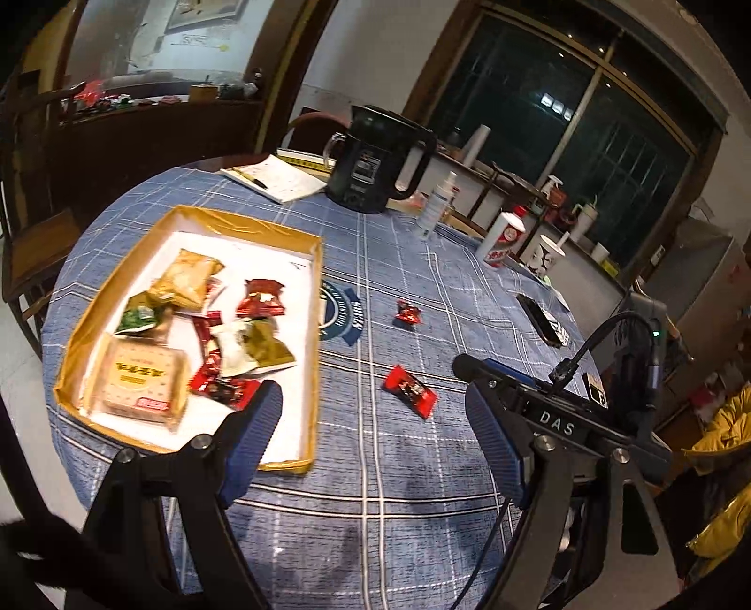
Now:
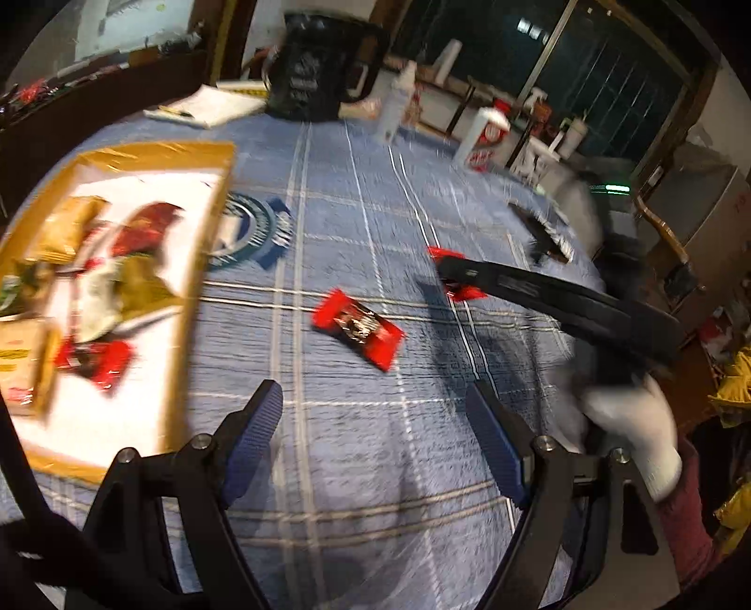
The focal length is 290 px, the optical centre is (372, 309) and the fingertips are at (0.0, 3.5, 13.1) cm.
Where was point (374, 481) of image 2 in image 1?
[417, 483]
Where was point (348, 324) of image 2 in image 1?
[406, 388]
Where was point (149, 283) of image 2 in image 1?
[276, 343]
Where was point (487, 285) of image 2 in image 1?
[493, 366]
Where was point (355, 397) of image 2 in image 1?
[407, 432]
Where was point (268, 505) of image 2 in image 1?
[356, 492]
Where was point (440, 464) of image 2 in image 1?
[456, 478]
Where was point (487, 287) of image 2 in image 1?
[493, 368]
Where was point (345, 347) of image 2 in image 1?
[401, 402]
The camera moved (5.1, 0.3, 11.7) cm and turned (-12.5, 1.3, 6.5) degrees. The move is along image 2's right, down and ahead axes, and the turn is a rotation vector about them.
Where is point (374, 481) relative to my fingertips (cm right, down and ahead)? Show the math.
Match in image 1: (417, 483)
Lens distortion: too large to triangulate
Estimated depth ≈ 14.8 cm
Right of the camera ≈ 0.1 cm
Down from the camera ≈ 10.1 cm
Offset = (right, down, depth) - fingertips = (0.1, 10.1, 14.8) - (0.0, 3.5, 13.1) = (0.1, 6.6, 1.7) cm
If I closed now, would that point be between the fingertips? no
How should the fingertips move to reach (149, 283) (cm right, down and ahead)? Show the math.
Match in image 1: (276, 343)
Lens distortion: too large to triangulate
Estimated depth ≈ 14.8 cm
Right of the camera ≈ -14.6 cm
Down from the camera ≈ -1.7 cm
Offset = (right, down, depth) - fingertips = (-14.6, -1.7, 14.8) - (0.0, 3.5, 13.1) = (-14.6, -5.2, 1.7) cm
If I closed now, would that point be between the fingertips? no
